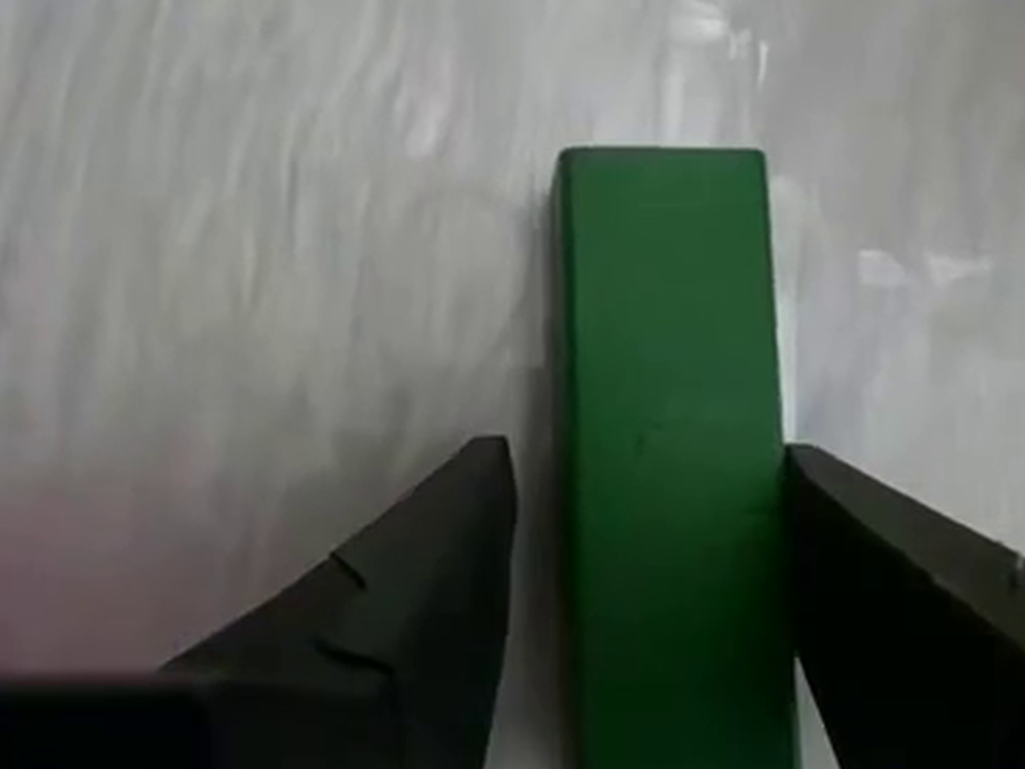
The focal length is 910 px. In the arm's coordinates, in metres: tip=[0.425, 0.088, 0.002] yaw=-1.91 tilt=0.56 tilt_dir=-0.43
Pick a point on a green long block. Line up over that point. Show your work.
Green long block: pixel (667, 463)
Where the gripper would land: (632, 488)
Error right in the picture ≈ 0.002 m
Error up in the picture ≈ 0.003 m
Picture right, in the arm's axes = (cos(yaw), sin(yaw)) = (cos(-1.91), sin(-1.91)) = (-0.333, -0.943)
Picture up, in the arm's axes = (-sin(yaw), cos(yaw)) = (0.943, -0.333)
Move = error right * picture right + error up * picture up = 0.002 * (-0.333, -0.943) + 0.003 * (0.943, -0.333) = (0.002, -0.003) m
Target = tip + move = (0.425, 0.088) + (0.002, -0.003) = (0.427, 0.085) m
Length of the move = sqrt(0.002^2 + (-0.003)^2) = 0.004 m
Lined up before the move (within 0.02 m)? 0.004 < 0.02, so yes
